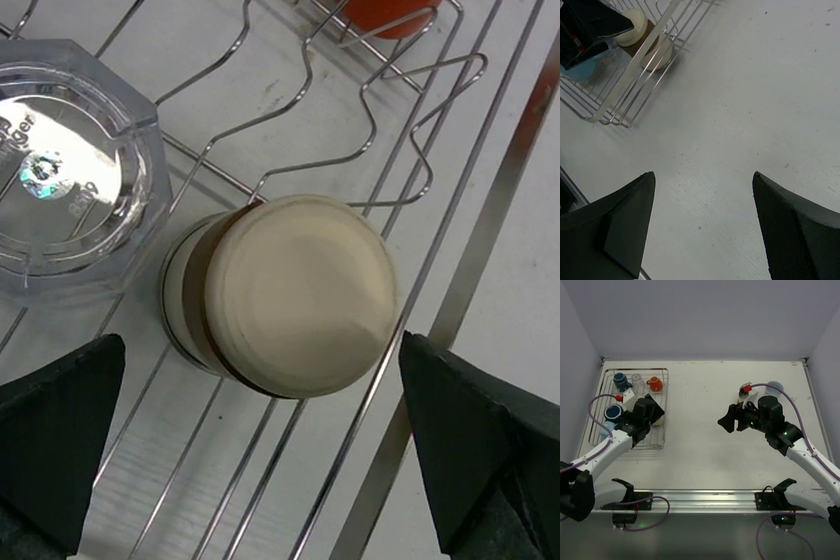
The upturned cream cup near x=295, y=295 sits 3 cm from the gripper's fingertips.
